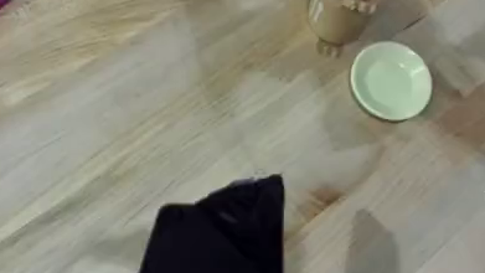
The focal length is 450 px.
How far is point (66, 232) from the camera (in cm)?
35.7
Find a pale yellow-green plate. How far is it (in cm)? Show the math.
Pixel: (390, 73)
Opposite edges: (361, 51), (421, 111)
Span in pixels = √((421 - 361)² + (111 - 51)²) = 85 px
True span ≈ 7.9 cm
Depth = focal length × true span / span in pixels = 450 × 7.9 / 85 = 41.8 cm
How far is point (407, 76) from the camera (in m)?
0.436
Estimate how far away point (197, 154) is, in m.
0.389
